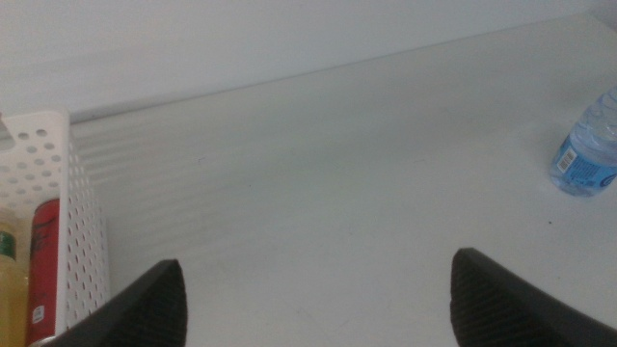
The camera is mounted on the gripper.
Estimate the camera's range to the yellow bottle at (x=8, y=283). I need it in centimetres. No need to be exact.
36 centimeters
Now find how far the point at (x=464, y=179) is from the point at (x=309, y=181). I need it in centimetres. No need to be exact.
19 centimeters
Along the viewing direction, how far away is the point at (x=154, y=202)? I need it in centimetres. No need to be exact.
51 centimeters
